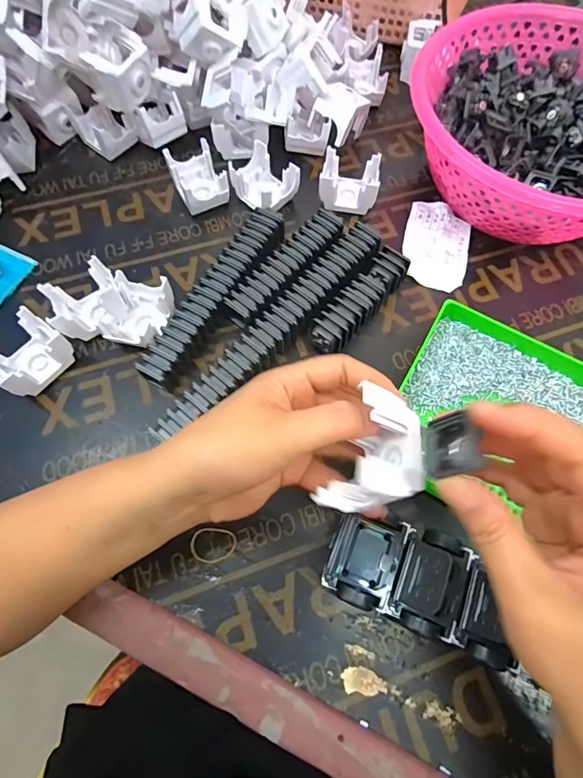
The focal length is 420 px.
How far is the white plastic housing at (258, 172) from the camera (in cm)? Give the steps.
Endpoints: (229, 161), (288, 202)
True span ≈ 7.1 cm
Span in the image = √((288 − 229)² + (202 − 161)²) = 72 px
Depth = focal length × true span ÷ span in the image = 420 × 7.1 ÷ 72 = 41.4 cm
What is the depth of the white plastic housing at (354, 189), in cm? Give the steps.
Endpoints: (335, 149), (335, 212)
True span ≈ 6.3 cm
Span in the image = 212 − 149 = 63 px
Depth = focal length × true span ÷ span in the image = 420 × 6.3 ÷ 63 = 42.0 cm
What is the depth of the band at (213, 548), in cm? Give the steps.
Endpoints: (189, 546), (237, 546)
True span ≈ 3.5 cm
Span in the image = 237 − 189 = 48 px
Depth = focal length × true span ÷ span in the image = 420 × 3.5 ÷ 48 = 30.6 cm
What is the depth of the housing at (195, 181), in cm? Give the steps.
Endpoints: (165, 148), (193, 216)
True span ≈ 7.3 cm
Span in the image = √((193 − 165)² + (216 − 148)²) = 74 px
Depth = focal length × true span ÷ span in the image = 420 × 7.3 ÷ 74 = 41.4 cm
